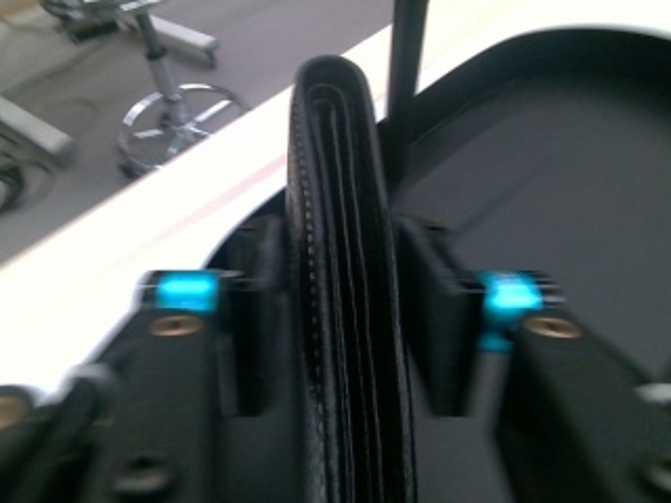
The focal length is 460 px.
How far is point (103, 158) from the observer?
3.991 ft

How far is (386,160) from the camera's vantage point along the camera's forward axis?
0.703 feet

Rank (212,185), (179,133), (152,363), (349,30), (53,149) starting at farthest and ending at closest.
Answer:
(349,30), (53,149), (179,133), (212,185), (152,363)

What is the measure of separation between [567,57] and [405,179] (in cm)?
12.1

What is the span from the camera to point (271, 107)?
29.5 centimetres

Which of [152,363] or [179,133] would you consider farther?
[179,133]

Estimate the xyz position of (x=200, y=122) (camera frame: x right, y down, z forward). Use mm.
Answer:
(-351, -333, 1149)

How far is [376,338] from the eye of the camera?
9.5 cm

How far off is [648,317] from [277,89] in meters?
1.321

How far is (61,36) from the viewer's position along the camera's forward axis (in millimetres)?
1640

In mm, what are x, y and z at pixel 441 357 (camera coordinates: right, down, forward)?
(20, 20, 88)

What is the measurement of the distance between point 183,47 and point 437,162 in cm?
150.3

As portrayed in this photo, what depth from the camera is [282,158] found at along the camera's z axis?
0.259 m

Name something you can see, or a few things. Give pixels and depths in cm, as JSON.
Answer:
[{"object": "black folded leather wallet", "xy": [340, 189], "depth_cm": 10.9}]

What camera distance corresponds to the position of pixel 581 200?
0.717 ft

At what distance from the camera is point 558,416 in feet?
0.201

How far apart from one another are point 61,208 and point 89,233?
1057mm

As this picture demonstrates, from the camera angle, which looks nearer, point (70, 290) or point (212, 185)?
point (70, 290)
